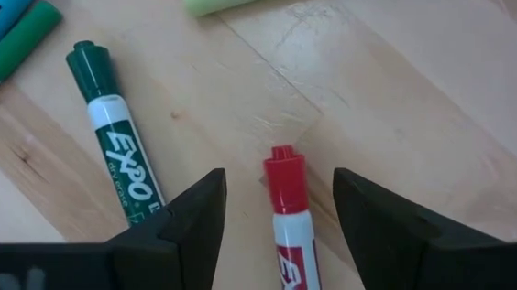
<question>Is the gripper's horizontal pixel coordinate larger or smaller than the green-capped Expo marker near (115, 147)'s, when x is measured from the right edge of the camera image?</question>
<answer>Smaller</answer>
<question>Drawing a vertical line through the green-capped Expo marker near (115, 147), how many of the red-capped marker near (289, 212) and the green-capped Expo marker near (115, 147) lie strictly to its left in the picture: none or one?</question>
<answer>None</answer>
